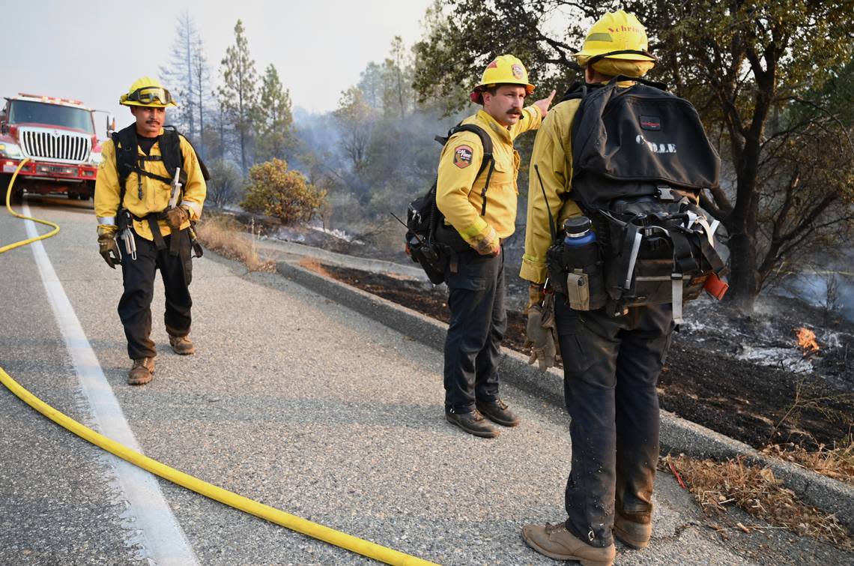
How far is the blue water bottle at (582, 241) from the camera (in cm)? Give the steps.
Edge pixels: (580, 216), (584, 272)
True span ≈ 22.7 cm
Span in the image = √((584 − 580)² + (272 − 216)²) = 56 px
Focal length ≈ 580 px
Depth = focal length × true span / span in the image = 580 × 22.7 / 56 = 235.1 cm
